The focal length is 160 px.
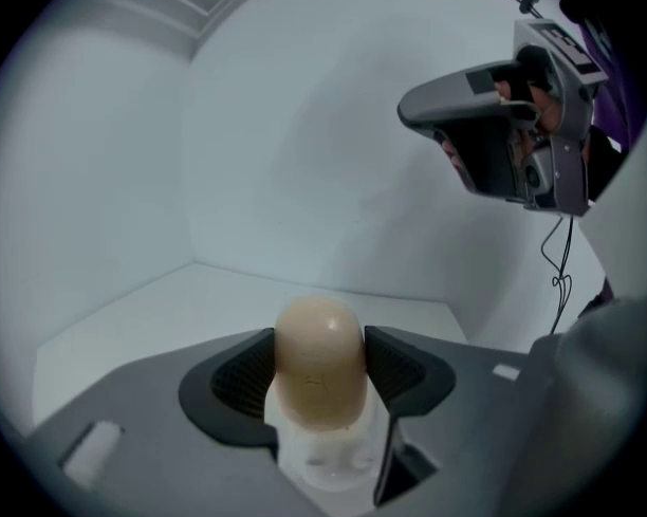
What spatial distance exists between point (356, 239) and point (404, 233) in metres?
0.103

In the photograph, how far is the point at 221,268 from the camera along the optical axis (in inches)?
19.66

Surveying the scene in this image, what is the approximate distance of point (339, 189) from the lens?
1.042 feet

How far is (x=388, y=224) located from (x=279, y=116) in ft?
1.148

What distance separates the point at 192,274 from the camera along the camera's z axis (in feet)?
1.356

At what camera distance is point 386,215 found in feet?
1.016

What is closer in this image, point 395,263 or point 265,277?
point 395,263

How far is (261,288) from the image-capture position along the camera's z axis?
38.5 cm

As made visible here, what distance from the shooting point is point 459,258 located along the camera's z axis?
29.3 cm

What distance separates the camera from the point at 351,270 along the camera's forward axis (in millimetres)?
374

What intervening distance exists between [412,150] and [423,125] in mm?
205

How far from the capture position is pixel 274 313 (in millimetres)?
302

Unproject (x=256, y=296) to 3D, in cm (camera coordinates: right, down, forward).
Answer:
(-15.5, 8.9, 34.9)

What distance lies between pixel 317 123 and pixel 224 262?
0.488 metres

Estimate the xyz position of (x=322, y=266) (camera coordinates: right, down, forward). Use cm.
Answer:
(-0.1, 2.1, 39.1)

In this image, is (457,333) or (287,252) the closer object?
(457,333)

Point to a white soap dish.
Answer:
(334, 462)
